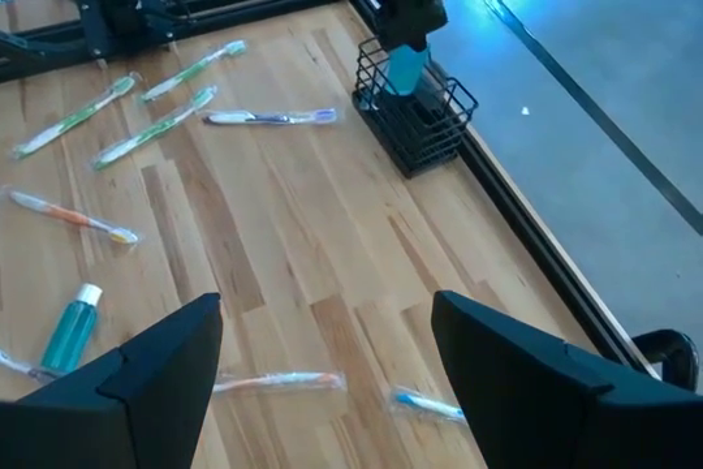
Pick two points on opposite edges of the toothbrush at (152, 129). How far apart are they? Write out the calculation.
Actual size ≈ 20.0 cm
Endpoints: (93, 167), (216, 90)
Size in the image = √((216 − 93)² + (167 − 90)²) = 145 px
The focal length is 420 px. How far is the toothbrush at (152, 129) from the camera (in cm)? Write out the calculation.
Depth = focal length × actual size / size in the image = 420 × 20.0 / 145 = 57.9 cm
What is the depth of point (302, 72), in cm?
64.1
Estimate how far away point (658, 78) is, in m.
1.891
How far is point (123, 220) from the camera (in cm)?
51.6
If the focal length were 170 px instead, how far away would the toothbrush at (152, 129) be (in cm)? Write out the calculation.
Depth = focal length × actual size / size in the image = 170 × 20.0 / 145 = 23.4 cm
